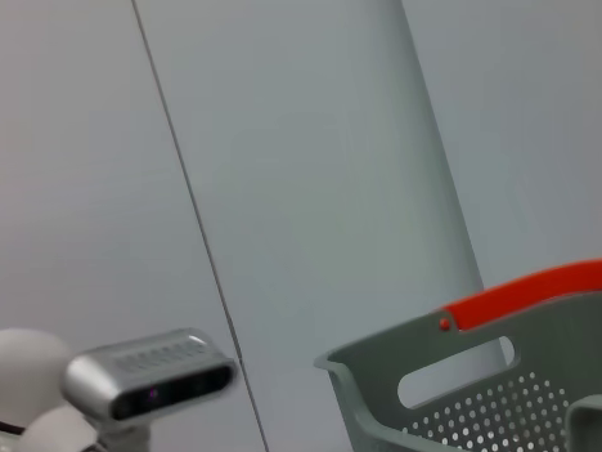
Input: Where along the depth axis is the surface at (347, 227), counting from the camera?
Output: About 0.951 meters
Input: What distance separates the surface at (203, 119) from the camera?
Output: About 0.903 meters
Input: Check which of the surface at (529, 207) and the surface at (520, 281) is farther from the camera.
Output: The surface at (529, 207)
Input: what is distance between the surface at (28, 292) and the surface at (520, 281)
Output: About 0.496 meters
